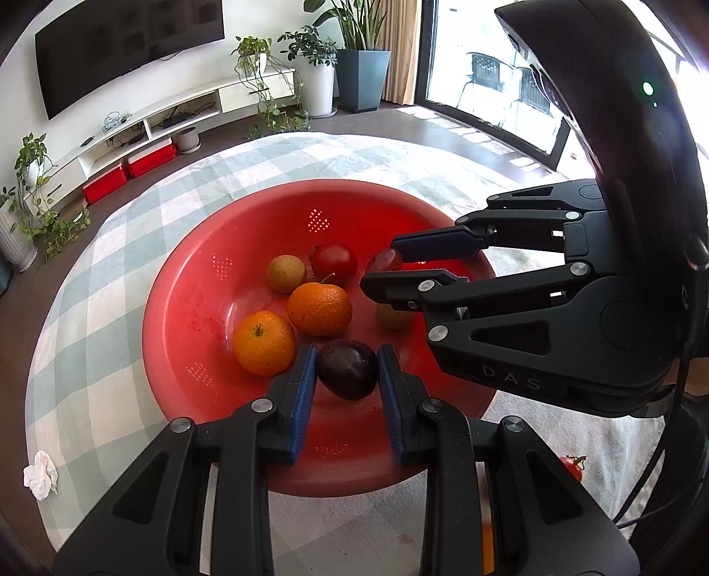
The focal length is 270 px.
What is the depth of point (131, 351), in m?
0.160
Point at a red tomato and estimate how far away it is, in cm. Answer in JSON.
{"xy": [336, 258], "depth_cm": 19.1}
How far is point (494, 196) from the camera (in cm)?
13.8
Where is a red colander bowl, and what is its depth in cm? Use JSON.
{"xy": [210, 282], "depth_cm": 16.6}
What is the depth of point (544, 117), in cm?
141.5
